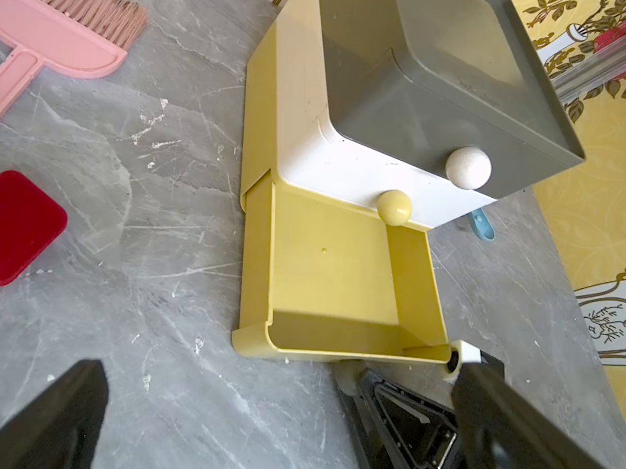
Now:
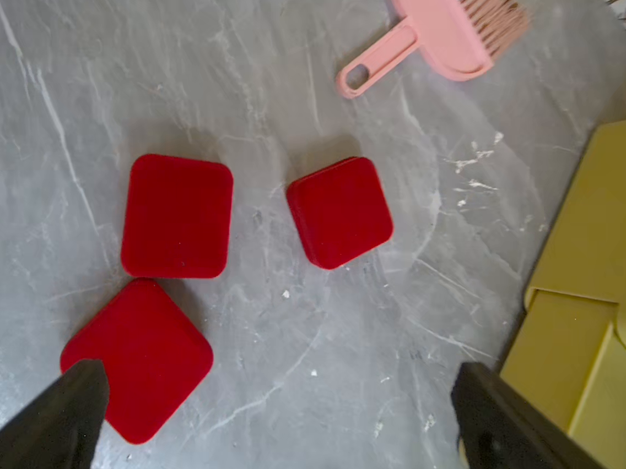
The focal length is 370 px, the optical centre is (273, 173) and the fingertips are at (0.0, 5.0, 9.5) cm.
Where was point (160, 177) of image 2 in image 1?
out of view
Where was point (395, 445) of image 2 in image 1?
[172, 383]
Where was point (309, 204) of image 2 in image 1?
out of view
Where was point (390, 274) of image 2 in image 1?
[101, 252]
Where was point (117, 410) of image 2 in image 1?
out of view
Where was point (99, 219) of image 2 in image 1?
out of view
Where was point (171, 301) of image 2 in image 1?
out of view
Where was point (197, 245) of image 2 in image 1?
out of view
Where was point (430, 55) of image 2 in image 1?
[60, 67]
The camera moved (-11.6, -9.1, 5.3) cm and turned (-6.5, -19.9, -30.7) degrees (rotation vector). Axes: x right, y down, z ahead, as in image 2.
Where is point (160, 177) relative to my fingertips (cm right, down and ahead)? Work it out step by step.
Match in image 1: out of view, so can't triangulate
Depth by eye ≈ 19.2 cm
Right of the camera = (x − centre x) × depth / focal length = (160 − 273) × 19.2 / 370 = -5.9 cm
Down from the camera = (y − centre y) × depth / focal length = (177 − 173) × 19.2 / 370 = 0.2 cm
Offset = (right, down, depth) − fingertips = (-5.9, 0.2, 19.2) − (0.0, 5.0, 9.5) = (-5.9, -4.8, 9.7) cm
Would the fingertips close on that exact spot? no
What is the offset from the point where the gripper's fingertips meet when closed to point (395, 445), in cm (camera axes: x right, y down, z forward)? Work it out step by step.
Match in image 1: (172, 383)
Lens distortion: small
Corrected for the turn = (172, 383) rotated by (6.5, 19.9, 30.7) degrees = (227, 281)
Parallax in x = 227 − 395 = -168 px
Pixels from centre = 227 − 273 = -46 px
Depth = (focal length × move right − pixels from centre × move ahead) / parallax = (370 × (-11.6) − (-46) × 5.3) / (-168) = (-4292 − (-243.8)) / (-168) = -4048.2 / (-168) = 24.1 cm
Right of the camera ≈ 8.0 cm
Down from the camera ≈ 16.7 cm
Offset = (right, down, depth) − fingertips = (8.0, 16.7, 24.1) − (0.0, 5.0, 9.5) = (8.0, 11.7, 14.6) cm
Would the fingertips close on that exact spot? no
